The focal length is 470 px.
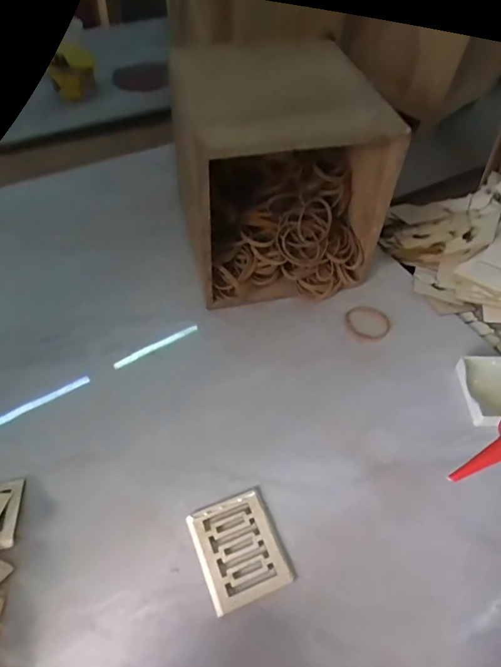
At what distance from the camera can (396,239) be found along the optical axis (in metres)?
0.659

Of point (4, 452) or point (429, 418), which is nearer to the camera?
point (4, 452)

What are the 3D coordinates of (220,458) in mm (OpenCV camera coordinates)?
(-29, 118, 442)

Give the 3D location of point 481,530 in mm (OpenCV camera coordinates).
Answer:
(201, 171, 408)

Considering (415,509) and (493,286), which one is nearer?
(415,509)

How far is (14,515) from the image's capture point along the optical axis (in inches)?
15.39

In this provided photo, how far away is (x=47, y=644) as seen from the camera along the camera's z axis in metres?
0.347

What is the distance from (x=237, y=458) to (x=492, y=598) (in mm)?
235

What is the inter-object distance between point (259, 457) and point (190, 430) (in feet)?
0.240

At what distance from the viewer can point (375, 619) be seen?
1.196 ft

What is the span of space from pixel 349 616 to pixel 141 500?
19.4 centimetres

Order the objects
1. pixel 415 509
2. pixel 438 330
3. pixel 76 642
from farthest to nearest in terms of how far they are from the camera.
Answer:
1. pixel 438 330
2. pixel 415 509
3. pixel 76 642

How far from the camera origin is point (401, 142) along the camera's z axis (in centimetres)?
46.6

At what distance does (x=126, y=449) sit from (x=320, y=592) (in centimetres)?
21.1

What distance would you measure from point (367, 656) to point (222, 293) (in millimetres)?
375

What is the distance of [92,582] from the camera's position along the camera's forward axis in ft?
1.224

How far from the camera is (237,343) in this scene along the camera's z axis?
1.703 ft

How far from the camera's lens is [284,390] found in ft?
1.618

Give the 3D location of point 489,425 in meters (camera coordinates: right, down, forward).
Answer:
(0.236, 0.091, 0.464)

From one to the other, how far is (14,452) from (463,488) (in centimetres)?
41.6

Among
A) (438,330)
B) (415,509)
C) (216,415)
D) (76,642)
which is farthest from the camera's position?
(438,330)

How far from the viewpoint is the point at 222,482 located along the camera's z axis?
42.8 cm
